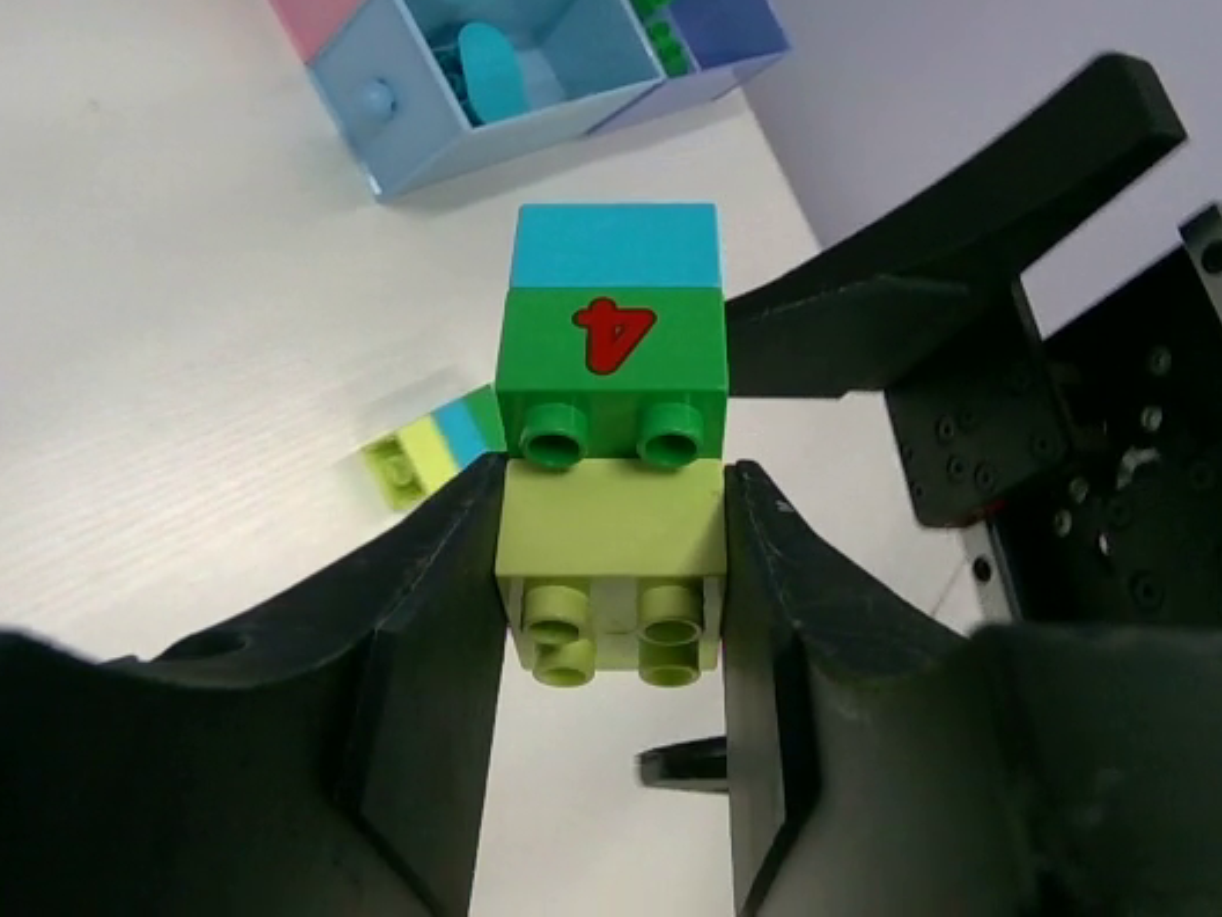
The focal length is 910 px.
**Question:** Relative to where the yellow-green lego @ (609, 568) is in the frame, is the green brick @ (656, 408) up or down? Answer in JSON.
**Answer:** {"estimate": "up"}

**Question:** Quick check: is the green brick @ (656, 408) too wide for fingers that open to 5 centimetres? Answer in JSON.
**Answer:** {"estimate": false}

